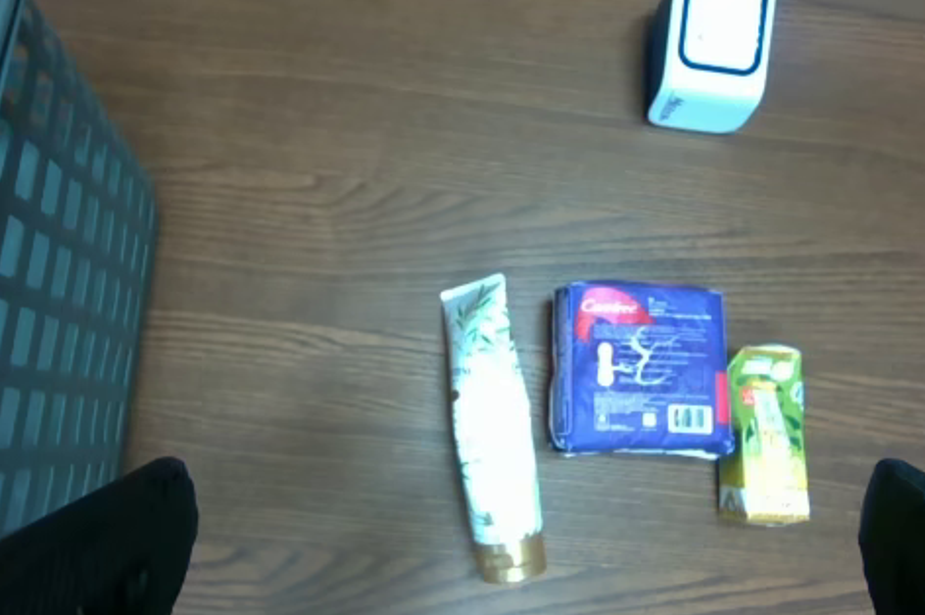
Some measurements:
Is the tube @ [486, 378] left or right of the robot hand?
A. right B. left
B.
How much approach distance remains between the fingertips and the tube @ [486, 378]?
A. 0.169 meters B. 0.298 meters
B.
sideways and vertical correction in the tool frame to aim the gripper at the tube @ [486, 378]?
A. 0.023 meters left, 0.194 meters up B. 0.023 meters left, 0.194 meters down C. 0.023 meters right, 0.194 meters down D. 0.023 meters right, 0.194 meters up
B.
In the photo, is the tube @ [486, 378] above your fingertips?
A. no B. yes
B.
